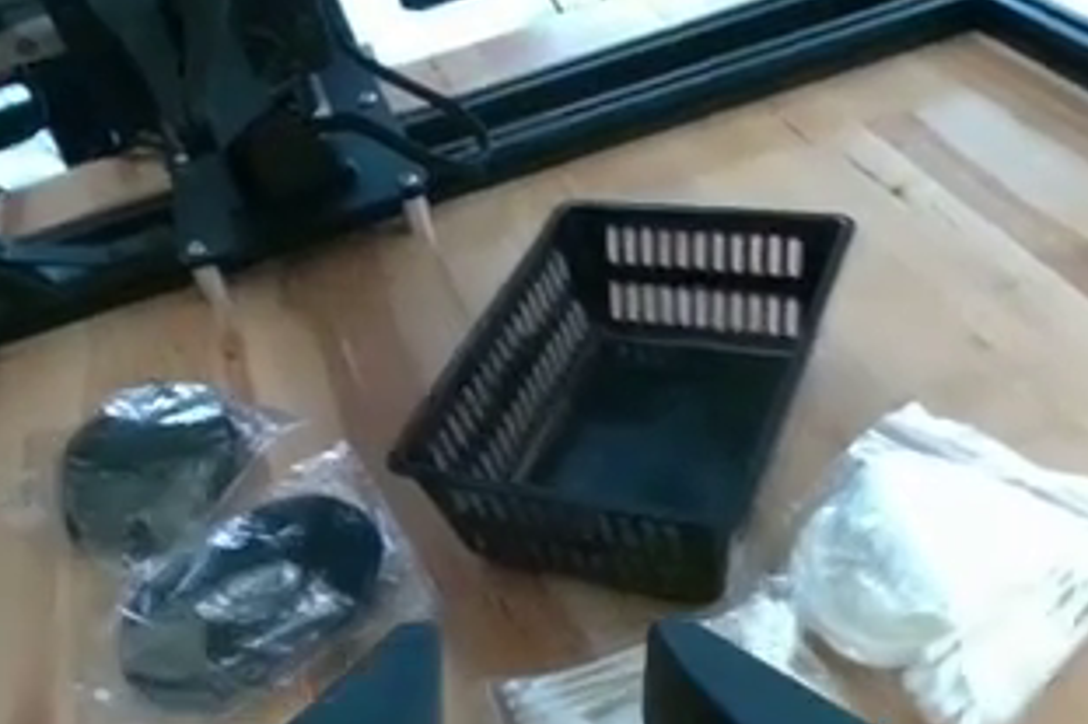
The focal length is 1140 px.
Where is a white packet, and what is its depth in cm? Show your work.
Position in the image: (970, 554)
Opposite edges: (843, 461), (1087, 638)
Size in the image = √((1087 − 843)² + (638 − 461)²) = 301 px
Real size ≈ 8.3 cm
Depth = focal length × real size ÷ size in the image = 1140 × 8.3 ÷ 301 = 31.4 cm
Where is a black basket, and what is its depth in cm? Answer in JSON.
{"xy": [589, 435], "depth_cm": 41.8}
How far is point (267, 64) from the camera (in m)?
0.32
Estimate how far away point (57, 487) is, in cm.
45.9
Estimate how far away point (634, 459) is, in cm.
40.4
